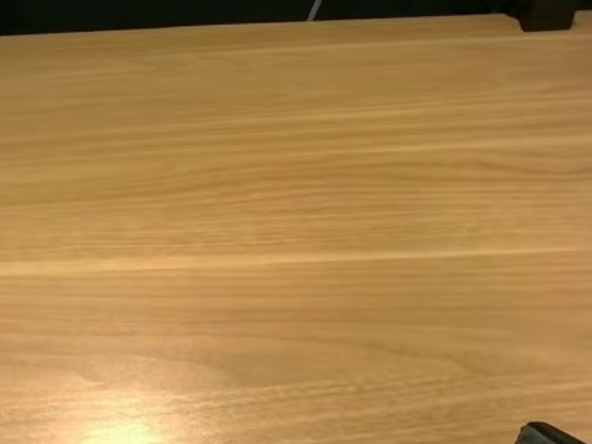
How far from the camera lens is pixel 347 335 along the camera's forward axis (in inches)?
10.67

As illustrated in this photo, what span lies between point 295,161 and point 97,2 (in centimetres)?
36.5

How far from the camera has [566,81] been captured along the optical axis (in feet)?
1.586

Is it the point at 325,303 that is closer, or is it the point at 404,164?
the point at 325,303

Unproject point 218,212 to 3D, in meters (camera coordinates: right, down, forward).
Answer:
(-0.047, -0.005, 0.344)

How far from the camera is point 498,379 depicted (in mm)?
254

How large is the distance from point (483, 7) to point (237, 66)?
29.7 centimetres

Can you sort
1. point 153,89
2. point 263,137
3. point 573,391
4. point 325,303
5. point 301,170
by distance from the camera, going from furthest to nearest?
point 153,89 → point 263,137 → point 301,170 → point 325,303 → point 573,391

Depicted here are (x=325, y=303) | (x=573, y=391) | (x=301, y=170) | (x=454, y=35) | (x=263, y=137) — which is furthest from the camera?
(x=454, y=35)

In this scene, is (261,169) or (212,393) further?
(261,169)

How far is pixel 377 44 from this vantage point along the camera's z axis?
0.541 m

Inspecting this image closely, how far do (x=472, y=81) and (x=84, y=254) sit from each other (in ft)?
1.109

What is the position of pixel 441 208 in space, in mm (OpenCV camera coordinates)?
(86, -8, 351)

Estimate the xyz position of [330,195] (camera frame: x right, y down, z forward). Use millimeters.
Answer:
(20, -16, 359)

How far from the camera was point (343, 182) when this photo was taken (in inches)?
14.59

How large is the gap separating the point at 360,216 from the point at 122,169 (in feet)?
0.534

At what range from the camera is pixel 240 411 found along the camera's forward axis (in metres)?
0.236

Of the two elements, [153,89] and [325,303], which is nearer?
[325,303]

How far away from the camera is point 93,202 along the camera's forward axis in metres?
0.350

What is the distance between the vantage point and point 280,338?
26.8 cm

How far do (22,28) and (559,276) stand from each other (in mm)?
592

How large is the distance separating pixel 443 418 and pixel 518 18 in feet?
1.509

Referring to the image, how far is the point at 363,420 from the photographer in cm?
23.5
